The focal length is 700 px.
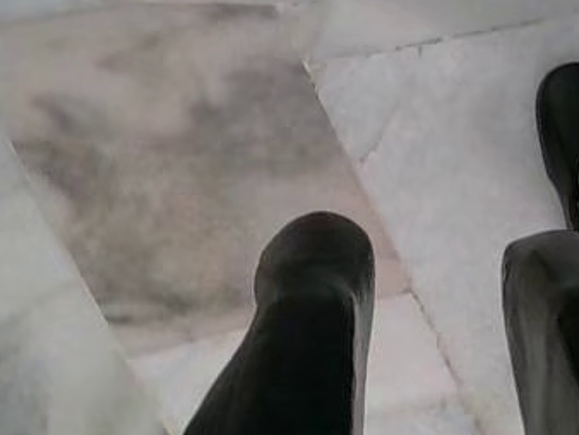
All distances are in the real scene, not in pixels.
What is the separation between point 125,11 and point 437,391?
1.491ft

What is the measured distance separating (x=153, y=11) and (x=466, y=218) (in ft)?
1.114

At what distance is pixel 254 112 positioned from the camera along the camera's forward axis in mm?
649

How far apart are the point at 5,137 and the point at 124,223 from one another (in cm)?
14.4

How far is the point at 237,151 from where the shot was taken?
2.169 ft

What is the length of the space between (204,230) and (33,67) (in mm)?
224

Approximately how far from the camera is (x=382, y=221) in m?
0.636

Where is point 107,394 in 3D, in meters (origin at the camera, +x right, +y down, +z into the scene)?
(-0.187, 0.184, 0.756)

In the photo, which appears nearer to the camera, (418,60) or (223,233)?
(418,60)

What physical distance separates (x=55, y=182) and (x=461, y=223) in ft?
1.300

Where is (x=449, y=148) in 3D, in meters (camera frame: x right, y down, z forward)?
(0.141, -0.061, 0.607)

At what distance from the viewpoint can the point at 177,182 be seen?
0.684 metres

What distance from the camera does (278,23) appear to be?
0.627 meters

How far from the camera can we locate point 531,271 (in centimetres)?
8.3

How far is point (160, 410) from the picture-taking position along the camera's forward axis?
741 millimetres

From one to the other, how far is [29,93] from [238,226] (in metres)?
0.239

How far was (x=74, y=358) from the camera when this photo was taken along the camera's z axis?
0.758m

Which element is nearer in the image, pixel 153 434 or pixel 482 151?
pixel 482 151

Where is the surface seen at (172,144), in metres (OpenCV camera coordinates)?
(-0.108, -0.068, 0.678)

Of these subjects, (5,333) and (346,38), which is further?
(5,333)

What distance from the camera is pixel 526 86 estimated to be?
1.899ft

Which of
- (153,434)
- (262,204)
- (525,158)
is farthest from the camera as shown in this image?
(153,434)

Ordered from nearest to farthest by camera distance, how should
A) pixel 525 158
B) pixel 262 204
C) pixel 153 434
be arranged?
pixel 525 158 → pixel 262 204 → pixel 153 434
